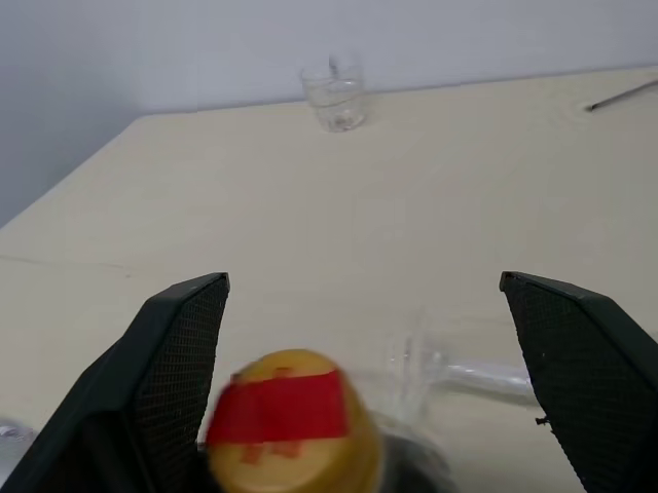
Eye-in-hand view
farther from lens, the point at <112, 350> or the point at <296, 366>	point at <296, 366>
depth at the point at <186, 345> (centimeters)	7.3
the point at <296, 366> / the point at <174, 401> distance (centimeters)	3.0
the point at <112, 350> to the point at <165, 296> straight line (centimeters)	1.5
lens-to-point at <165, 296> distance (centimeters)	7.7
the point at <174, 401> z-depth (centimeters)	6.7
